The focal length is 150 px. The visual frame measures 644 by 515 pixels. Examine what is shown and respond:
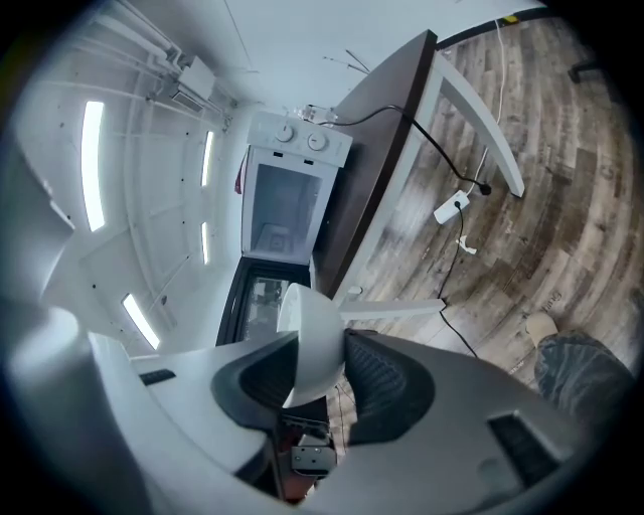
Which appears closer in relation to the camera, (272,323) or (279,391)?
(279,391)

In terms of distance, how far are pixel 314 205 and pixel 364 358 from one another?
41.9cm

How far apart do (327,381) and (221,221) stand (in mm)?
5319

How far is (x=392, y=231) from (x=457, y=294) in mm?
722

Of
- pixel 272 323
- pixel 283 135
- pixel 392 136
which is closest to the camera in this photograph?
pixel 392 136

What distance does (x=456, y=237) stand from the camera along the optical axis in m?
0.694

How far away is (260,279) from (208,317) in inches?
173.40

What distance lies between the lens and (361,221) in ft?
0.909

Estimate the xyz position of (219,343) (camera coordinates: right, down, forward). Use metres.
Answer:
(-0.232, 0.196, 0.272)

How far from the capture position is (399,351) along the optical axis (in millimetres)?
64

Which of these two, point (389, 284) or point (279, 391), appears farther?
point (389, 284)

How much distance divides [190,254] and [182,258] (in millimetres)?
304

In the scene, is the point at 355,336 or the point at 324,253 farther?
the point at 324,253

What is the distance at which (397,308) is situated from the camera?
22.72 inches

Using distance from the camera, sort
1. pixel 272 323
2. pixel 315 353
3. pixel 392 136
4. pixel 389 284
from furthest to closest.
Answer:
pixel 389 284 → pixel 272 323 → pixel 392 136 → pixel 315 353

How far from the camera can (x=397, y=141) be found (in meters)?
0.197

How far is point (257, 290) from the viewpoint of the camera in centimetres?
41.8

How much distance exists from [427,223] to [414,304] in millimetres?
587

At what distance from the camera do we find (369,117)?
0.787ft

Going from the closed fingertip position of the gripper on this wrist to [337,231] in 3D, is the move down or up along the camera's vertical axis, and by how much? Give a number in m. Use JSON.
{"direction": "up", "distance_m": 0.111}

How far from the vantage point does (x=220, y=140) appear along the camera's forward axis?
3043mm

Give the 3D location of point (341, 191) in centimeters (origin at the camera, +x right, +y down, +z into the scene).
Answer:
(4.5, -16.4, 36.9)

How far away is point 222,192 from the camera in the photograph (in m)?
3.797

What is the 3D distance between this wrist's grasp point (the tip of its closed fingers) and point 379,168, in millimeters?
255

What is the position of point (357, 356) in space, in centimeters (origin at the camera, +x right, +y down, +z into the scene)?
(2.1, 6.3, 8.3)

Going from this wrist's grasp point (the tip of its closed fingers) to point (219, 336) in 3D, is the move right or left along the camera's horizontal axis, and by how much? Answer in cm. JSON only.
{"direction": "left", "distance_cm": 23.0}

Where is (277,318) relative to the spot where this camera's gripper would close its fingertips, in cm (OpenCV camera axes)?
(-11.6, 11.3, 26.9)
